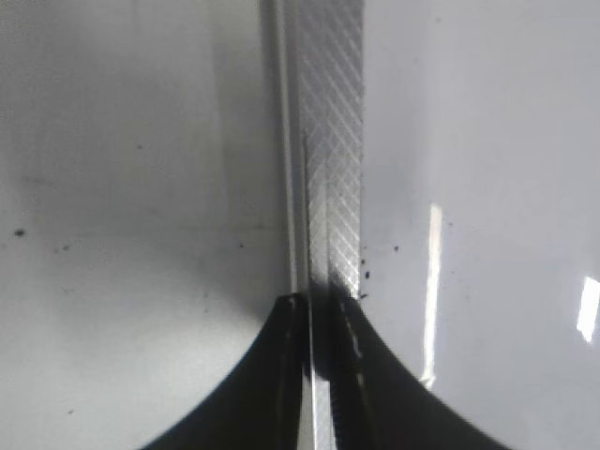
**Question:** Please determine how far apart the surface at (417, 131) and the surface at (80, 419) are. In centimeters, please. Tell me briefly.
**Answer:** Around 11 cm, point to point.

**Question:** Determine the distance from the surface at (212, 295) to the surface at (283, 351). In centimeters, please. Tell me briefly.
**Answer:** approx 3 cm

**Question:** Estimate the camera's range to the surface at (80, 419). In centimeters, please. Tell me briefly.
**Answer:** 12 cm from the camera.

**Question:** Find the depth of the surface at (353, 82). In centimeters, please. Tell me briefly.
**Answer:** Looks like 11 cm.

